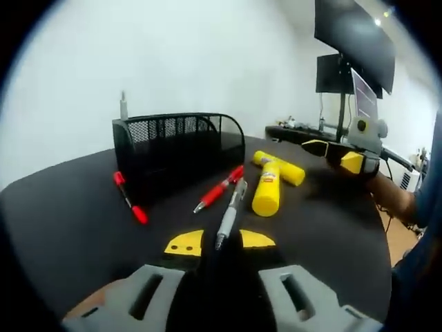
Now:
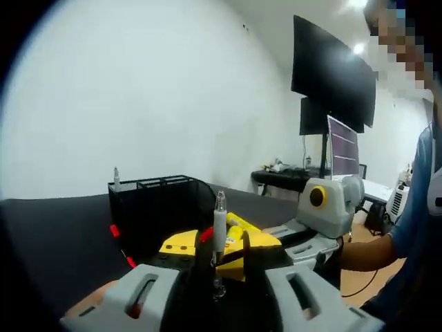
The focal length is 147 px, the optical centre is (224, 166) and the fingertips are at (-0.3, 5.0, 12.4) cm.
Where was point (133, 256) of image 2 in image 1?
[140, 205]
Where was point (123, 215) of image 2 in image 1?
[131, 153]
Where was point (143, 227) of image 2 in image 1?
[155, 168]
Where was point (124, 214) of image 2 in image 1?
[130, 149]
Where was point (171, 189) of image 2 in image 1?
[188, 124]
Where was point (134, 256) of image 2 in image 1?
[141, 205]
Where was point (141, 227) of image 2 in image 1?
[152, 168]
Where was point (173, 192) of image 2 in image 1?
[191, 129]
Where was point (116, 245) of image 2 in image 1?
[121, 194]
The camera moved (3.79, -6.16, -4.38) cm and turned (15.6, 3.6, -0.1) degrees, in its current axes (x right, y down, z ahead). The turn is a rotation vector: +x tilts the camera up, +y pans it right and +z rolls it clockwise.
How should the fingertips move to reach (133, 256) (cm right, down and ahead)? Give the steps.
In image 1: (140, 205)
Lens distortion: too large to triangulate
Estimated depth: about 16.9 cm
Right of the camera: about -14.6 cm
Down from the camera: about 14.7 cm
From the fingertips = (right, down, depth) - fingertips = (-14.6, 14.7, 16.9) - (-0.3, 5.0, 12.4) = (-14.3, 9.7, 4.5) cm
Between the fingers? no
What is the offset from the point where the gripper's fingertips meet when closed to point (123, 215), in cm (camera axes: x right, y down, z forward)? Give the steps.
In image 1: (131, 153)
Lens distortion: too large to triangulate
Estimated depth: about 20.2 cm
Right of the camera: about -17.6 cm
Down from the camera: about 8.6 cm
From the fingertips = (right, down, depth) - fingertips = (-17.6, 8.6, 20.2) - (-0.3, 5.0, 12.4) = (-17.3, 3.6, 7.8) cm
Between the fingers? no
